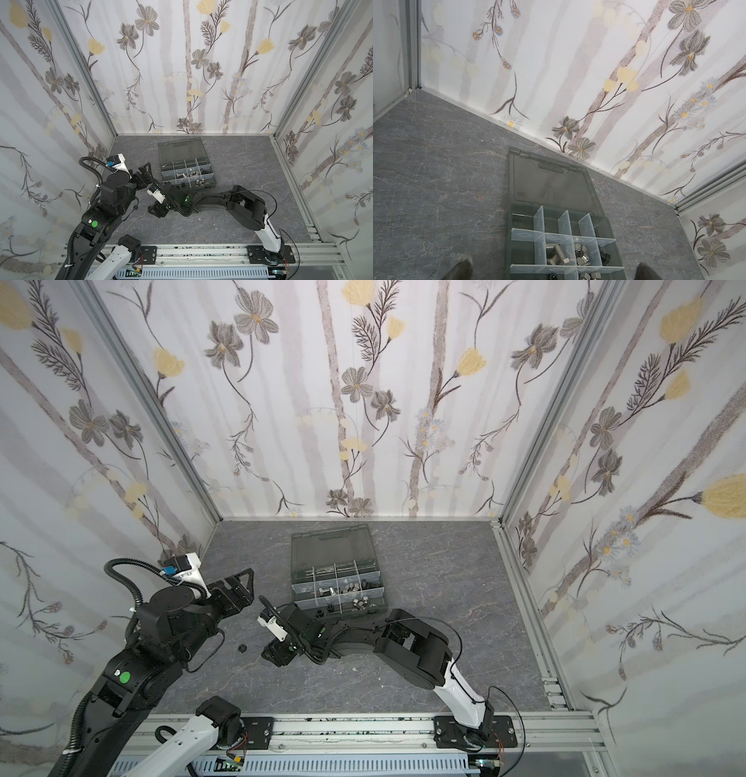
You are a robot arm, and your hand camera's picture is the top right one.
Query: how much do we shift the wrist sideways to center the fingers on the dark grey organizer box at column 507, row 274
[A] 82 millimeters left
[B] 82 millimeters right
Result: [A] 82 millimeters left
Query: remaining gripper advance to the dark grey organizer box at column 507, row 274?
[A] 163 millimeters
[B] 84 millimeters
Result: [A] 163 millimeters
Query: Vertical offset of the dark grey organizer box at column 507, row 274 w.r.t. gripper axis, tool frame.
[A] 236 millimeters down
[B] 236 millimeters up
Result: [A] 236 millimeters down
